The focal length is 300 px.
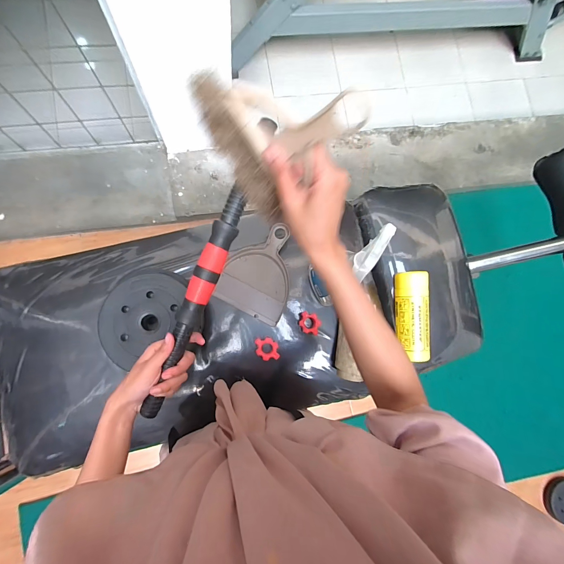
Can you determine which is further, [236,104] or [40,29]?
[40,29]

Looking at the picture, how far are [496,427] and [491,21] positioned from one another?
7.068 ft

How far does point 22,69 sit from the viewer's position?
5.157 ft

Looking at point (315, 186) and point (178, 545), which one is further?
point (315, 186)

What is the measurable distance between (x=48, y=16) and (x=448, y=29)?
2.208 meters

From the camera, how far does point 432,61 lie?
187.0 centimetres

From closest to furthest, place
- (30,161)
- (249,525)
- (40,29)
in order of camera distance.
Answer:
(249,525) → (30,161) → (40,29)

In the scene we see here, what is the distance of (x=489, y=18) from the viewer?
5.783ft

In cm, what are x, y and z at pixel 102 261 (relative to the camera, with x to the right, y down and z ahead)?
(-39.0, -4.4, 62.3)

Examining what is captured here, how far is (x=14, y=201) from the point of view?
115.6cm

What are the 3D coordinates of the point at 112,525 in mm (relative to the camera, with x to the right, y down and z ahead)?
(-132, 190, 213)

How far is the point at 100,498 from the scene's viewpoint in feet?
0.754

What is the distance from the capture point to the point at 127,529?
0.216m

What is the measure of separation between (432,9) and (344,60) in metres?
0.503

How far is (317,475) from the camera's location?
0.744ft

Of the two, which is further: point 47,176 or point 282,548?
point 47,176

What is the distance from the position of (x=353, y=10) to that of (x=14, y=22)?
1.713 meters

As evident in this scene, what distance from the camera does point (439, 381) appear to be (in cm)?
159.9

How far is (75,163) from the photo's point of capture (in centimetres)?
122.3

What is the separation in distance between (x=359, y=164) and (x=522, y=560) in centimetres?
139.3

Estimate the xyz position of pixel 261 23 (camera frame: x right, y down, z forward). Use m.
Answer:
(-0.101, -1.179, 1.430)

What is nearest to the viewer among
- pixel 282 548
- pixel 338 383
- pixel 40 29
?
pixel 282 548

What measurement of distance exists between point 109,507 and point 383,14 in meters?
2.357
